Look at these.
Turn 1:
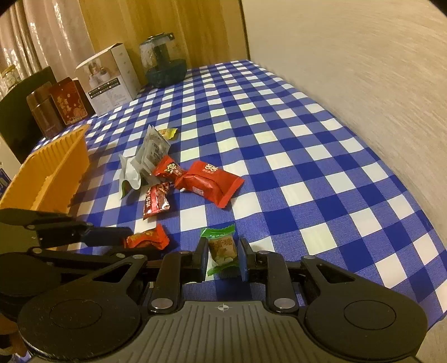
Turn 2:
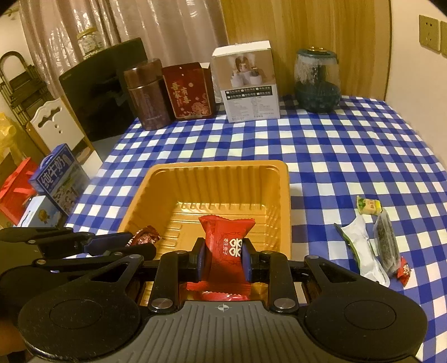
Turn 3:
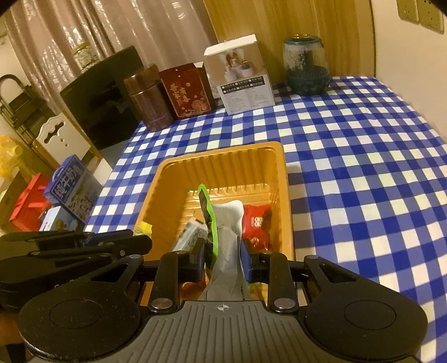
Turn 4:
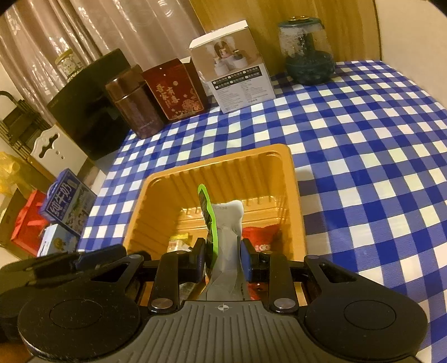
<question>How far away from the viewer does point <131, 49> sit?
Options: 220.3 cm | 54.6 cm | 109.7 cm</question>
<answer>109.7 cm</answer>
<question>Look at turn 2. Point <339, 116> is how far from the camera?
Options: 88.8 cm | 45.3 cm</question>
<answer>45.3 cm</answer>
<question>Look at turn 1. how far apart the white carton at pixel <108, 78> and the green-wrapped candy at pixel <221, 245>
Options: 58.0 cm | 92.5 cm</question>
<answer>58.0 cm</answer>
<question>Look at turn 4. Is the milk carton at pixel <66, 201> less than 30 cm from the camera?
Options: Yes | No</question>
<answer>No</answer>
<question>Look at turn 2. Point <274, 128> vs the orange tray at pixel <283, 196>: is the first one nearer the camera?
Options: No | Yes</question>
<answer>No</answer>
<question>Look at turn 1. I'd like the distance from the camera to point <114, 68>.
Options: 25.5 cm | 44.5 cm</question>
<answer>44.5 cm</answer>
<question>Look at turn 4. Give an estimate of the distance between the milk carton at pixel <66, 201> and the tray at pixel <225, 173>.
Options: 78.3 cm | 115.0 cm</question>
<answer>78.3 cm</answer>
